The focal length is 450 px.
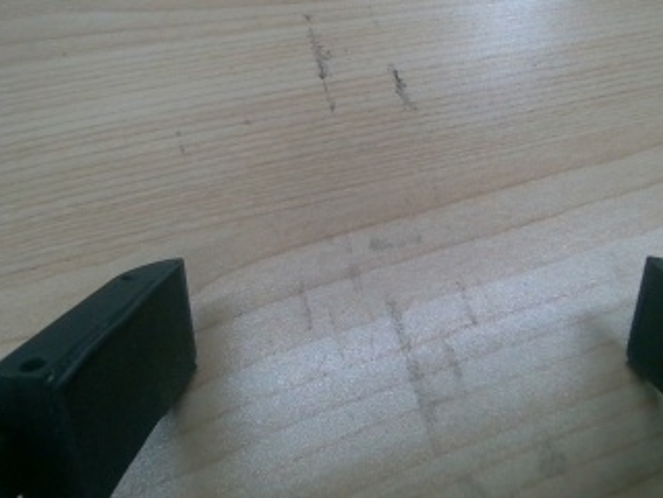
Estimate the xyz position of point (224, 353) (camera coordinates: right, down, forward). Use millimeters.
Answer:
(-23, 23, 99)

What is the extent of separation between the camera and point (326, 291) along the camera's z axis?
10.3 centimetres

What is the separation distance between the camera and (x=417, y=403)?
0.297 feet

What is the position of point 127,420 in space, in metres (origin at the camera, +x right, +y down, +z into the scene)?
(-0.030, 0.025, 0.068)

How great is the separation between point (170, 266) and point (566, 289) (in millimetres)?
84

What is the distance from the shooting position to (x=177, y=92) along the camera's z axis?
0.440 feet

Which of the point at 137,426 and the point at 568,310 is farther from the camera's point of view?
the point at 568,310

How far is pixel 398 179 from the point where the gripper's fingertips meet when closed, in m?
0.025

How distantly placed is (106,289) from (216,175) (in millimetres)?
52

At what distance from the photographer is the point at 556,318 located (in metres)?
0.096

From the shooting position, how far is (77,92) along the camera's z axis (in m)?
0.137

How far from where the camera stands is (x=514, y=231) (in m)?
0.106

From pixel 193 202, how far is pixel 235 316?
0.109ft

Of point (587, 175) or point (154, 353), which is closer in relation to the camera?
point (154, 353)

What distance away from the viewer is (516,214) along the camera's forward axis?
4.25 inches

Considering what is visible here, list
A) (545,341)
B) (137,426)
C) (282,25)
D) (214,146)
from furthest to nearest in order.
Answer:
(282,25) > (214,146) > (545,341) > (137,426)

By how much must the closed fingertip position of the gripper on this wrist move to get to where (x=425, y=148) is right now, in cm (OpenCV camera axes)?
(0.7, -3.4, 0.6)

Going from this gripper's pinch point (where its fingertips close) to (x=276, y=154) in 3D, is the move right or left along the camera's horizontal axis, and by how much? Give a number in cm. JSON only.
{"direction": "left", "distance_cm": 3.2}

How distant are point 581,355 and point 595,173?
49mm

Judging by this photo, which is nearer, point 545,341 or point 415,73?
point 545,341

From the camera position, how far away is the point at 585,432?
0.085 m

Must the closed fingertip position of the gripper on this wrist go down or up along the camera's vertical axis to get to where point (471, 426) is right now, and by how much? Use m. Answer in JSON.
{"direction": "down", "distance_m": 0.028}

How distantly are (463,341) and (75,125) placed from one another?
0.392 feet

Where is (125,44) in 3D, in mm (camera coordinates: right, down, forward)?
(-64, -64, 145)

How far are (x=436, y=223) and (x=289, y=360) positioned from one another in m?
0.047

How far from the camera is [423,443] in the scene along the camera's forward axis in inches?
3.44

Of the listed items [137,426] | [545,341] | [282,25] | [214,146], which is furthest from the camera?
[282,25]
